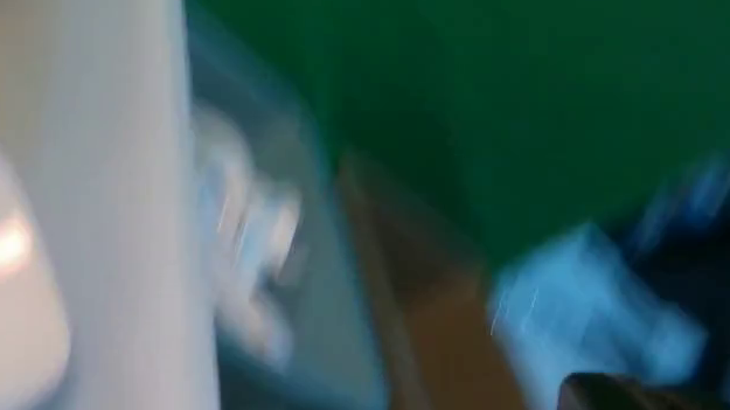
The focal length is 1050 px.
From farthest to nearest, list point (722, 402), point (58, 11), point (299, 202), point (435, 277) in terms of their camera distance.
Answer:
point (435, 277), point (299, 202), point (58, 11), point (722, 402)

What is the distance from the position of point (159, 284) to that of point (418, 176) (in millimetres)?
511

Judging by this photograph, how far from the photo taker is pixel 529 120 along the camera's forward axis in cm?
85.7

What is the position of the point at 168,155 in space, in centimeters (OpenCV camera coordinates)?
(-8.4, -2.1, 44.6)

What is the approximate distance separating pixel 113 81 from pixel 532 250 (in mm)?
562

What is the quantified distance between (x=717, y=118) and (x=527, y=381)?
26.0cm

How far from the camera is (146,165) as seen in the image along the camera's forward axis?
44.2 cm

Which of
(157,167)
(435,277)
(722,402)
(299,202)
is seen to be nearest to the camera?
(722,402)

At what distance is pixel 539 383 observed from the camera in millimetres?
1268

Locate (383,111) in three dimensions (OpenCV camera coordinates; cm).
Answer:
(1.4, -7.3, 82.6)

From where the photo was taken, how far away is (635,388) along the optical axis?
0.114 meters

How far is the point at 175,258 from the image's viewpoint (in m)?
0.401

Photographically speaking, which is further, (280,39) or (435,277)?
(435,277)

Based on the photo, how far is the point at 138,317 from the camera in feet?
1.269

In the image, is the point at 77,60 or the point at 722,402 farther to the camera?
the point at 77,60

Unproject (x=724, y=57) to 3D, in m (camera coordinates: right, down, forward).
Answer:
(0.270, -0.112, 0.830)

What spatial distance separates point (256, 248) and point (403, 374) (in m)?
0.125

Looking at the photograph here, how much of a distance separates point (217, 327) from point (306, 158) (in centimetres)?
26.8

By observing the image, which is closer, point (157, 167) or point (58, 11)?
point (157, 167)

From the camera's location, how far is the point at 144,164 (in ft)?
1.454

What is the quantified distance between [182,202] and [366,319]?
259 mm

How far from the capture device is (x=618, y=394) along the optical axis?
11.2cm

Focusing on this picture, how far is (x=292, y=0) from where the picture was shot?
73.8 centimetres
